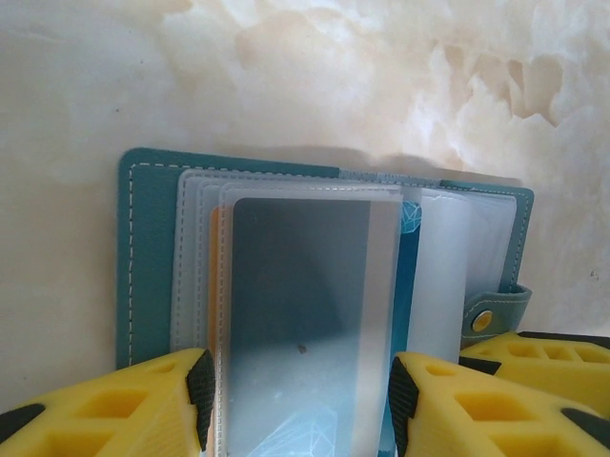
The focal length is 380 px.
Determine whether the point at (458, 291) is positioned at a distance of less than 8 cm from the camera.
No
Estimate the extra distance from the camera to the point at (184, 313) compared with the point at (443, 404).
About 2.5 cm
Is it the point at (339, 427) or the point at (215, 62) that's closer to the camera?
The point at (215, 62)
